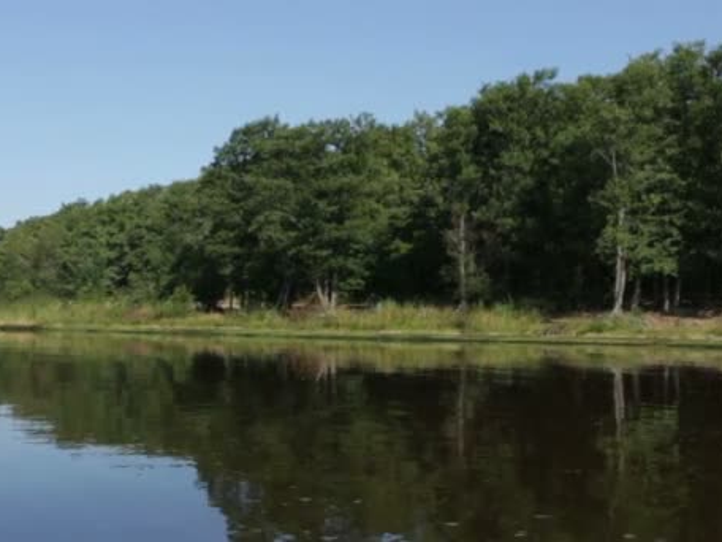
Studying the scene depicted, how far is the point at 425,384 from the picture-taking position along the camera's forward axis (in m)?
28.0

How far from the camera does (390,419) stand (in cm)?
2071

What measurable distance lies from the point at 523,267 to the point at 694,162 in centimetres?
1257

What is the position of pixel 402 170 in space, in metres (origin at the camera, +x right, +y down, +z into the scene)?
(3.15, -7.57, 74.98)

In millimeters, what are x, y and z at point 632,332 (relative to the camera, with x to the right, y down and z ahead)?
(13071, 2937, 48356)

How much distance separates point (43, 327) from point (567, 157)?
139ft

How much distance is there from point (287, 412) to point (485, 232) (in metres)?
40.7

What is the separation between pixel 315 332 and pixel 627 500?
43643mm

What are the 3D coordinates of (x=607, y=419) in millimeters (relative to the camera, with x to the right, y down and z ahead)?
(5136, 3091, 20937)

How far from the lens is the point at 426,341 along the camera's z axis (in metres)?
49.3

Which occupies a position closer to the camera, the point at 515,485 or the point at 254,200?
the point at 515,485

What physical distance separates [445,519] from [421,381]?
17.1m

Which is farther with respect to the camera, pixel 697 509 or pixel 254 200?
pixel 254 200

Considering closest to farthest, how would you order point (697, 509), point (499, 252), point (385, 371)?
point (697, 509) < point (385, 371) < point (499, 252)

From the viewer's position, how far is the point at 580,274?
59.7 metres

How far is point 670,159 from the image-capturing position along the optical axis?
5529 cm

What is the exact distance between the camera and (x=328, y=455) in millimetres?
16226

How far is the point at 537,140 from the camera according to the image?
6046 centimetres

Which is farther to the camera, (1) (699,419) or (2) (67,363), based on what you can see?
(2) (67,363)

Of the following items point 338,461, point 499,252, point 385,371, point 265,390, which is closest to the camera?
point 338,461

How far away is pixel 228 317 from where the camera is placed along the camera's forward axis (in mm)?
67029

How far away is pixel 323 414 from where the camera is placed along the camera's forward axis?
70.7ft

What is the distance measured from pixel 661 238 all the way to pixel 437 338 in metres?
14.3
